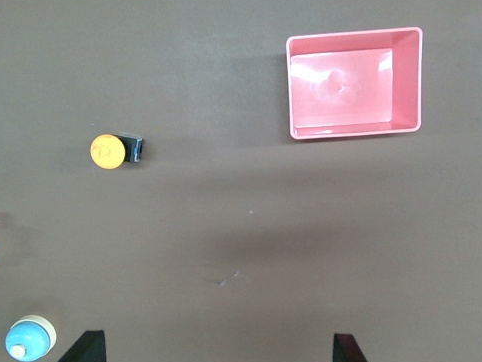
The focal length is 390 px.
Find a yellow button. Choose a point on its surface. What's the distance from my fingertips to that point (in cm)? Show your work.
Where the fingertips would meet: pixel (223, 343), depth ≈ 16.4 cm
Yellow button: pixel (107, 148), depth ≈ 43.3 cm
Forward = object depth - fingertip depth = 43.3 - 16.4 = 26.9 cm
Right of the fingertips ≈ -14.7 cm
Down from the fingertips ≈ -12.0 cm
Distance = √(forward² + right² + down²) = √(26.9² + (-14.7)² + (-12.0)²) = 32.9 cm
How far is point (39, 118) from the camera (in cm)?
50.4
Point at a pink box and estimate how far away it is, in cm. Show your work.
Location: (353, 81)
Edges: (289, 87), (420, 79)
Apparent span = √((420 - 289)² + (87 - 79)²) = 131 px
Real span ≈ 15.2 cm
Depth = focal length · real span / apparent span = 390 · 15.2 / 131 = 45.3 cm
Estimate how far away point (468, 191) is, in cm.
51.2
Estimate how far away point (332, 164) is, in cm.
50.9
